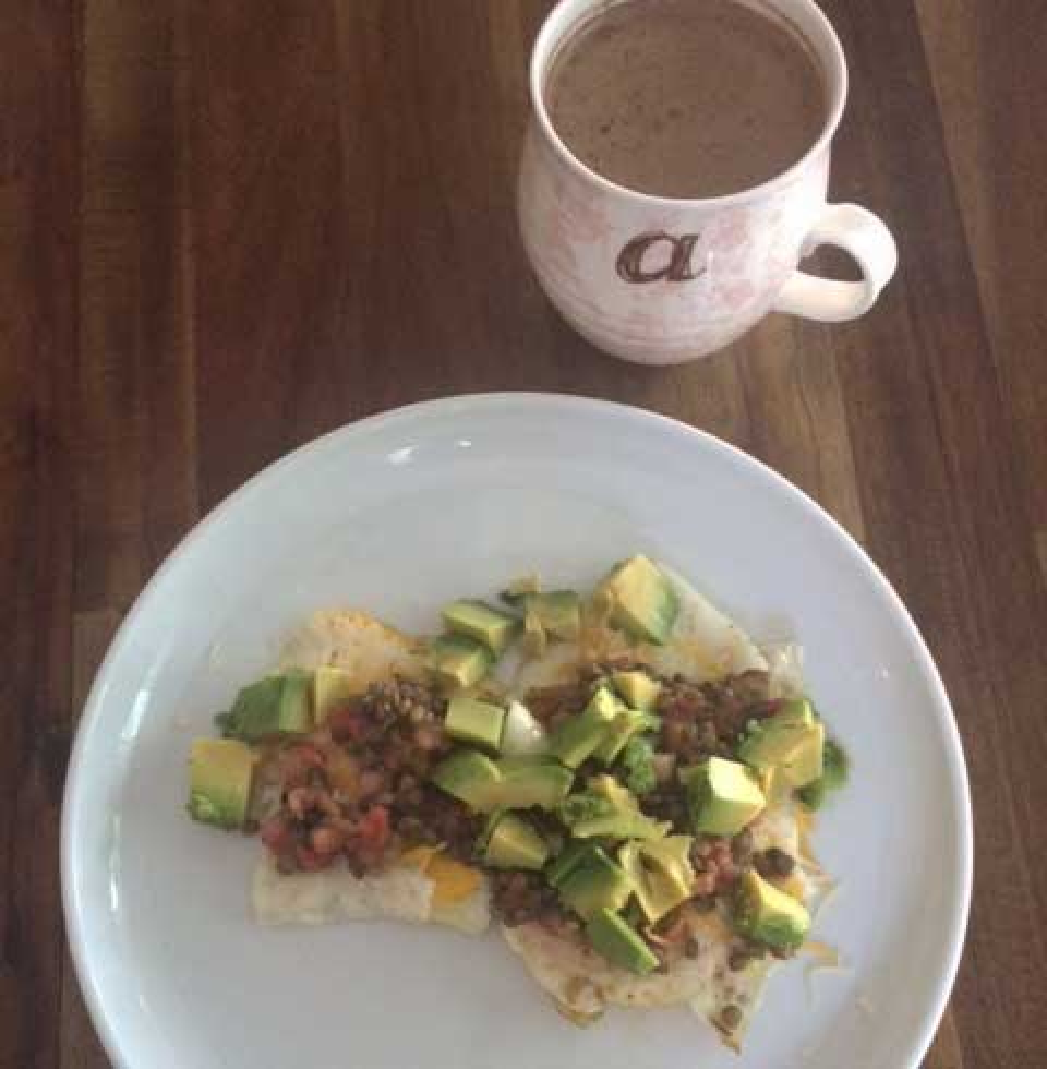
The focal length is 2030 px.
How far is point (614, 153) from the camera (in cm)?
55.8
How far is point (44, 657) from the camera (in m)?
0.633
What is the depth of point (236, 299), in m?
0.659
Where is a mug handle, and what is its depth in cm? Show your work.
Position in the image: (860, 249)
Edges: (805, 317), (877, 219)
Size in pixels = √((877 − 805)² + (317 − 219)²) = 122 px
True size ≈ 3.4 cm
Depth = focal length × true size / size in pixels = 2030 × 3.4 / 122 = 56.6 cm
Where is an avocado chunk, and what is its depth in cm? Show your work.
Position in the image: (609, 814)
Edges: (563, 803), (668, 827)
Size in pixels = √((668 − 563)² + (827 − 803)²) = 108 px
True size ≈ 3.0 cm
Depth = focal length × true size / size in pixels = 2030 × 3.0 / 108 = 56.4 cm
